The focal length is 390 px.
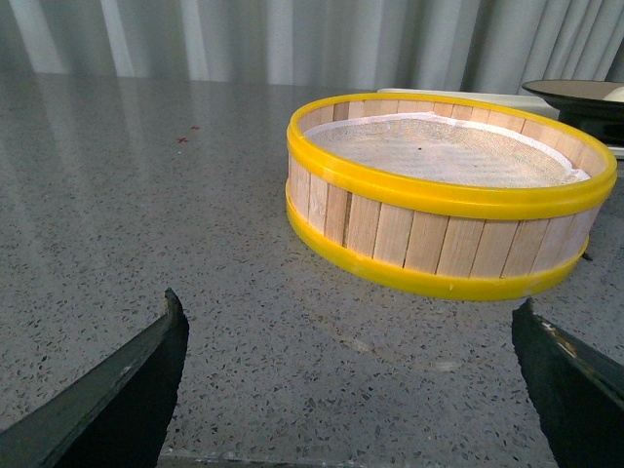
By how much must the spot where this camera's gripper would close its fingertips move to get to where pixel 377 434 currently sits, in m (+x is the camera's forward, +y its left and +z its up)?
(0.046, -0.016, -0.053)

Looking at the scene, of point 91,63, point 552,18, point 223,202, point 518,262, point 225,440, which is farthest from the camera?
point 91,63

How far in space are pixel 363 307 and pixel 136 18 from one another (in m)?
0.712

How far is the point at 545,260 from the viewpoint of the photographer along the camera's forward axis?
0.701ft

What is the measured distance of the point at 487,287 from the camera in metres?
0.212

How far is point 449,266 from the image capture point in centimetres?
20.6

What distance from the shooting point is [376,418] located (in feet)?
0.504

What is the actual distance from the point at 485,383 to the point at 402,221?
0.084 meters

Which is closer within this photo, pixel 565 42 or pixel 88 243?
pixel 88 243

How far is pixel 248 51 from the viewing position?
717 millimetres

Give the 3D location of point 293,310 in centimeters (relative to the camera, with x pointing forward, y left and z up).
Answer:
(20.6, 0.9, -3.7)

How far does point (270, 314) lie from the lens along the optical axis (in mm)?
203

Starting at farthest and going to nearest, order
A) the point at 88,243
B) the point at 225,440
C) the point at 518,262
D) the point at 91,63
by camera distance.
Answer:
the point at 91,63 → the point at 88,243 → the point at 518,262 → the point at 225,440

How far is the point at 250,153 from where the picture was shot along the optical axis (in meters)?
0.405

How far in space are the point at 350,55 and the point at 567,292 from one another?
2.039 feet

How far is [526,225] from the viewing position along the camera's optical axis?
19.5 centimetres

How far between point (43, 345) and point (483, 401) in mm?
198

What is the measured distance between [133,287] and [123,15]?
645mm

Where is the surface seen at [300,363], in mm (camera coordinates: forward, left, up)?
(176, 5, -56)

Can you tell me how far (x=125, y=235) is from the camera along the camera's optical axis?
10.33 inches

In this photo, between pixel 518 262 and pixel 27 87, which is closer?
pixel 518 262

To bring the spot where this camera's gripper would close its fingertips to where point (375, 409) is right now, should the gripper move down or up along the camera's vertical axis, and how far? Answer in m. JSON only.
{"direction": "down", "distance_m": 0.047}

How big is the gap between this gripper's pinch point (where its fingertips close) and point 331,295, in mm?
116

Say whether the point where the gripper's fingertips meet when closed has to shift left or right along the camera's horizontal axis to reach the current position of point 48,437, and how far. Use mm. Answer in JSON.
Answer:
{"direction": "left", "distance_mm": 49}

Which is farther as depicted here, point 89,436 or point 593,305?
point 593,305

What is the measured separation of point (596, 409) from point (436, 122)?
1.109 ft

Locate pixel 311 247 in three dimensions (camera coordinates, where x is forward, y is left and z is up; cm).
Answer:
(25.3, 0.0, -0.5)
